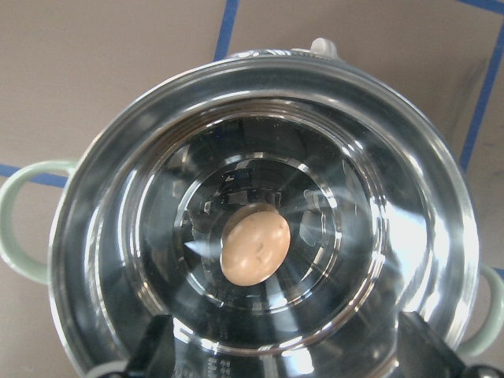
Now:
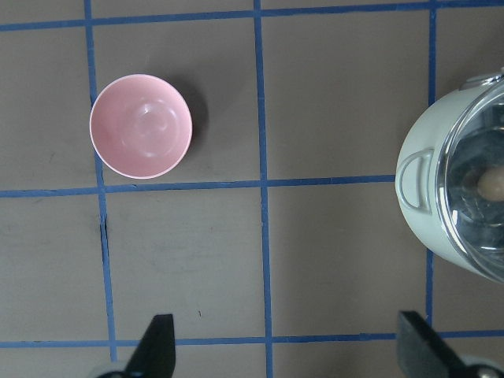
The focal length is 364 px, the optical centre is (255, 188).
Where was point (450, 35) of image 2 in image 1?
out of view
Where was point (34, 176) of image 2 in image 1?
out of view
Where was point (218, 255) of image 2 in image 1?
out of view
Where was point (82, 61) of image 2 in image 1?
out of view
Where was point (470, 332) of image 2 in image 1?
out of view
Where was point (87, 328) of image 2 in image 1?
out of view
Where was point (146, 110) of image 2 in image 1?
out of view
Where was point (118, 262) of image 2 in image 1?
out of view
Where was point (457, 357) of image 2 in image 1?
on the gripper
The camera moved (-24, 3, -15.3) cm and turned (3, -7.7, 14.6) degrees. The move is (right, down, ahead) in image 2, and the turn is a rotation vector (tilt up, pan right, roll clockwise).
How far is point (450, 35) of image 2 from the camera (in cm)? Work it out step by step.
Same point in image 1: out of view, so can't triangulate
Depth by eye: about 50.5 cm
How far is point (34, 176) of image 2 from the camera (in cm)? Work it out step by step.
Same point in image 1: out of view, so can't triangulate
Depth by eye: about 54.0 cm
